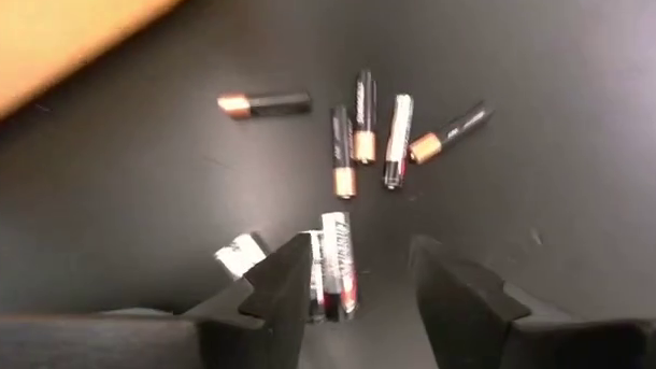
(1) Looking at this photo, what's the depth of the loose batteries at pixel [359, 130]? Report lengths in inches. Return JSON.
Solution: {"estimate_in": 6.5}
(2) What's the depth of point [414, 351] in this frame? Report lengths in inches. Return JSON.
Solution: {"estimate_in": 6.4}
(3) Please give distance of the pale battery at pixel [336, 277] from point [444, 125]. Report lengths in inches. Return JSON.
Solution: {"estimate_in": 3.5}
